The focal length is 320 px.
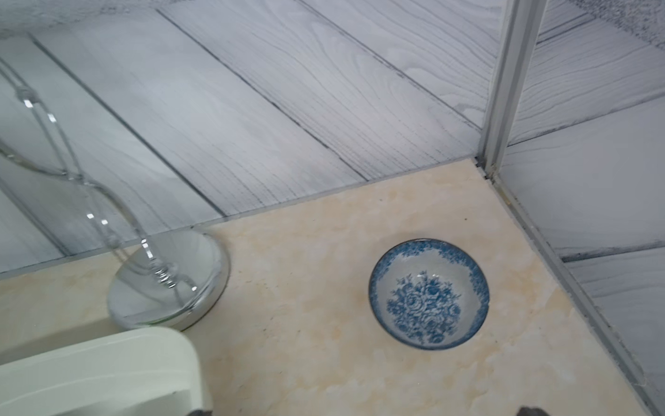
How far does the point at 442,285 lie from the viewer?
325mm

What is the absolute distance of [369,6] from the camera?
37.1 centimetres

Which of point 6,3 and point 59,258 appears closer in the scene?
point 6,3

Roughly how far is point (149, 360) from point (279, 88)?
12.20 inches

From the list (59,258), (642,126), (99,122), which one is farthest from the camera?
(59,258)

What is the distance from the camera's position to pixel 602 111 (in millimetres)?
345

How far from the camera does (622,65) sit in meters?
0.318

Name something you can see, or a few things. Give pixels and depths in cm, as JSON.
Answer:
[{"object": "blue-and-white bowl", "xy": [428, 293], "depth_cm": 32.8}]

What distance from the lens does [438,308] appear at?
31.7 centimetres

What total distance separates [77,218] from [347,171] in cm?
37.6

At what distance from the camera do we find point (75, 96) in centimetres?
38.2

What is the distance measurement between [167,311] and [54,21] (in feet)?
0.951

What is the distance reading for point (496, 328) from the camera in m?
0.313

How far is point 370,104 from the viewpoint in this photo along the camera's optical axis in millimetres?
434

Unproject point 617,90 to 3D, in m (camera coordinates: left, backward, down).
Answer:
(-0.315, -0.326, -0.121)

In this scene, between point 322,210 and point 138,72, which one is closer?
point 138,72

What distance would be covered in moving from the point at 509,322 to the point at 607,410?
10.4 cm

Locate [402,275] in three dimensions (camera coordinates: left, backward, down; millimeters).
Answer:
(-77, -335, 70)
